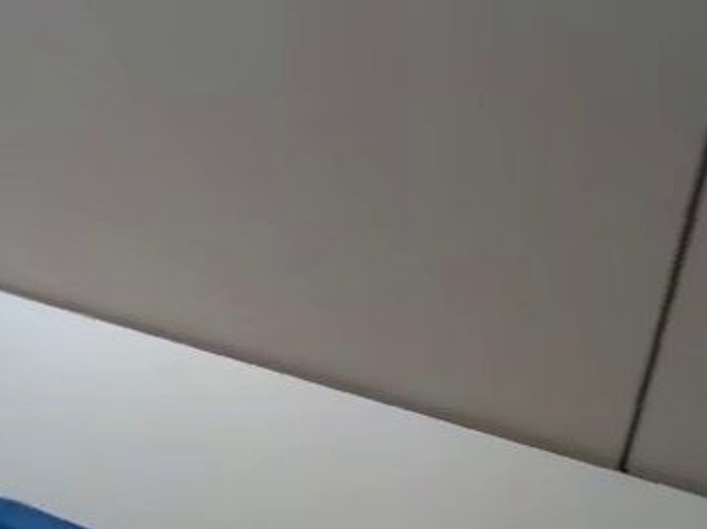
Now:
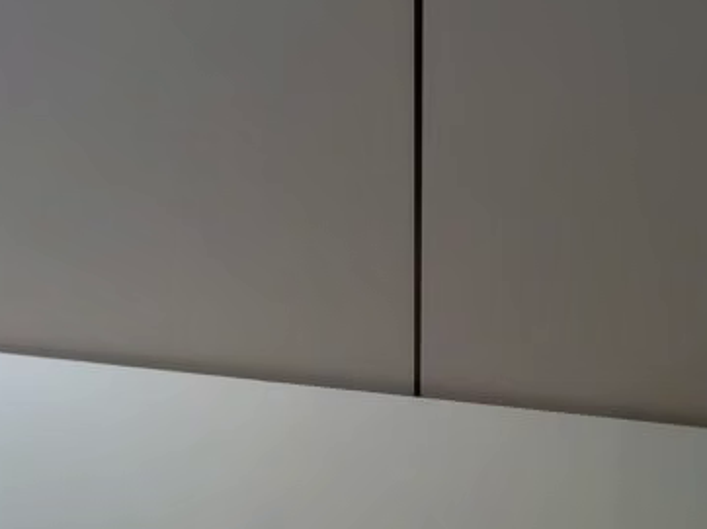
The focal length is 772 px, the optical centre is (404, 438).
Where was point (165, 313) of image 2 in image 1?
[380, 342]
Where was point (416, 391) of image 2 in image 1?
[621, 465]
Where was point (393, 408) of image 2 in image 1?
[597, 480]
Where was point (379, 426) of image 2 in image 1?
[581, 496]
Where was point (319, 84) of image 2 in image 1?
[597, 146]
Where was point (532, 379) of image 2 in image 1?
out of view
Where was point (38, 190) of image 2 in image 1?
[286, 207]
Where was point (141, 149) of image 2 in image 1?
[397, 183]
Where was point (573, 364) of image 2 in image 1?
out of view
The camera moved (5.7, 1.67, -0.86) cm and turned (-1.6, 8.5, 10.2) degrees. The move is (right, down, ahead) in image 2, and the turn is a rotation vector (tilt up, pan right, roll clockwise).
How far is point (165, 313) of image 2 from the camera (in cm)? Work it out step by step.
In image 1: (380, 342)
Lens distortion: small
Without the rotation = (380, 342) rotated by (1.6, -8.5, -10.2) degrees = (245, 334)
Parallax in x = 245 - 165 = 80 px
Pixels from centre = 245 - 404 = -159 px
Depth = (focal length × move right - pixels from centre × move ahead) / parallax = (772 × 5.7 - (-159) × (-0.86)) / 80 = (4400.4 - 136.74) / 80 = 4263.66 / 80 = 53.3 cm
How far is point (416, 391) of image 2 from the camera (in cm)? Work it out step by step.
In image 1: (621, 465)
Lens distortion: small
Without the rotation = (621, 465) rotated by (1.6, -8.5, -10.2) degrees = (502, 415)
Parallax in x = 502 - 416 = 86 px
Pixels from centre = 502 - 404 = 98 px
Depth = (focal length × move right - pixels from centre × move ahead) / parallax = (772 × 5.7 - 98 × (-0.86)) / 86 = (4400.4 - (-84.28)) / 86 = 4484.68 / 86 = 52.1 cm
